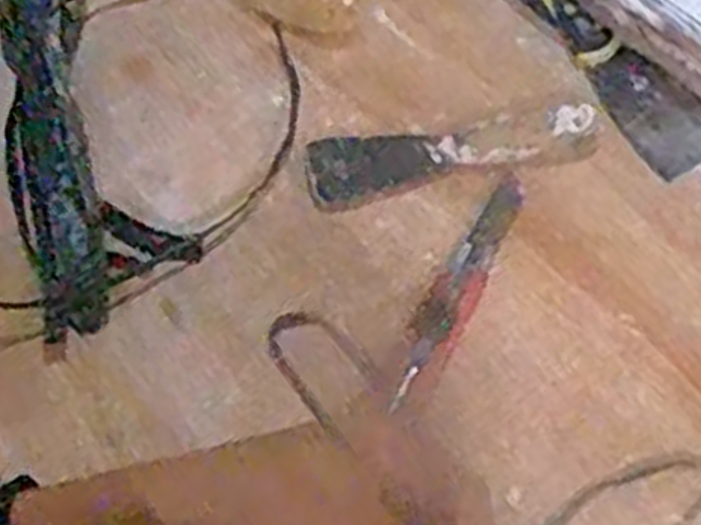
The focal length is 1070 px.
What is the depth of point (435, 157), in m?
0.626
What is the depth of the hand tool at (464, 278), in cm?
60.1
